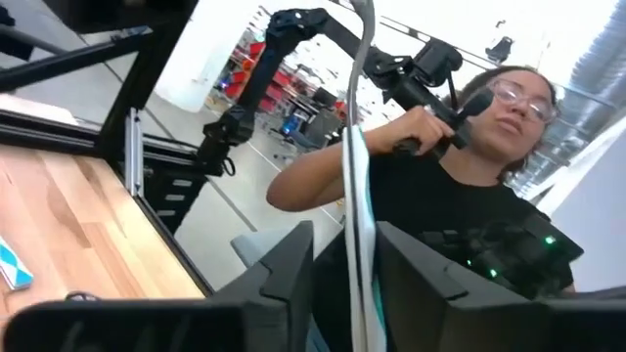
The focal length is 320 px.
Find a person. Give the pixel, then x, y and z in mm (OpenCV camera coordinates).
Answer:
(469,186), at (296, 14, 606)

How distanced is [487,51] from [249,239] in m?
3.645

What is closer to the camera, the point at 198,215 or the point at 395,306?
the point at 395,306

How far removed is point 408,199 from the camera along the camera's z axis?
2.010ft

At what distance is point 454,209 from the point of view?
1.935 feet

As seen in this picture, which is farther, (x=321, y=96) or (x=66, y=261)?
(x=321, y=96)

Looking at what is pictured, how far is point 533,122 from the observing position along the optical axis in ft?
1.881

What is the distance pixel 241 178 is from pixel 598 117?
11.823ft

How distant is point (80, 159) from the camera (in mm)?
508

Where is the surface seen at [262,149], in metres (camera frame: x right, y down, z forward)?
(-0.796, -0.446, 4.750)

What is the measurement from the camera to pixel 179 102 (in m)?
3.586

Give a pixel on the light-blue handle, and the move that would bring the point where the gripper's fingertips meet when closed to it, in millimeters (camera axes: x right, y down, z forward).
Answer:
[369,248], offset (6, 3, -11)

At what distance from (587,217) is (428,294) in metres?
2.958

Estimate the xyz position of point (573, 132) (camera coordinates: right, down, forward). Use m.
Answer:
(2.581, -0.465, 3.136)

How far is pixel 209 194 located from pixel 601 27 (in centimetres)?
377.4

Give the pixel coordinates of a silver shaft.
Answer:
[354, 83]

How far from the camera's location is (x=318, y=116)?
4.656 meters

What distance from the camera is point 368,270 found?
9.5 centimetres

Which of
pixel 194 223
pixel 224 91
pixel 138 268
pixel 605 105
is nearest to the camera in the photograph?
pixel 138 268

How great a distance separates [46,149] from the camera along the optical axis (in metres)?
0.476
